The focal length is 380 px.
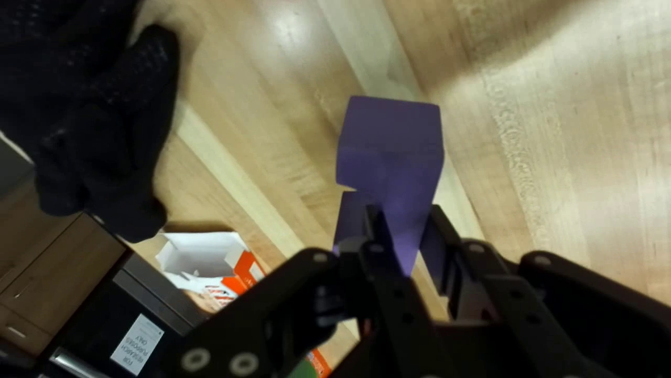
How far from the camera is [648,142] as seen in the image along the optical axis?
172 mm

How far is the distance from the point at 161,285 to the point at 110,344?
0.464 meters

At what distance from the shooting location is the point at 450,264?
0.443 ft

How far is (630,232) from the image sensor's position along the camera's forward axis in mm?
208

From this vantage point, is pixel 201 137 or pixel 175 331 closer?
pixel 201 137

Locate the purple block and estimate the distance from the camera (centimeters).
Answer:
(391,131), 15.2 centimeters

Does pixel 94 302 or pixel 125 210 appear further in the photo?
pixel 94 302

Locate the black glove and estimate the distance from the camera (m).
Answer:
[99,121], 0.187 m

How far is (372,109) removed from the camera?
0.162 meters

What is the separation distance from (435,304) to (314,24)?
231 millimetres

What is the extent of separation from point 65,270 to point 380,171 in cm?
255.1

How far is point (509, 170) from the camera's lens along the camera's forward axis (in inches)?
7.98

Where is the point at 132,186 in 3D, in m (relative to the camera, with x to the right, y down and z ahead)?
(-0.134, -0.002, 0.254)

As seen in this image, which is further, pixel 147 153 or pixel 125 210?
pixel 125 210

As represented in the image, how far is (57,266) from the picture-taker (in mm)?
2116

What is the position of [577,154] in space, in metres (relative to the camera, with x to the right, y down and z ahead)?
(0.116, -0.017, 0.186)

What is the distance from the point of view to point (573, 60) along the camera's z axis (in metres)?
0.158

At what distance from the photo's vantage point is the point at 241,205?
291mm

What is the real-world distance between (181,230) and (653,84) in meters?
0.335
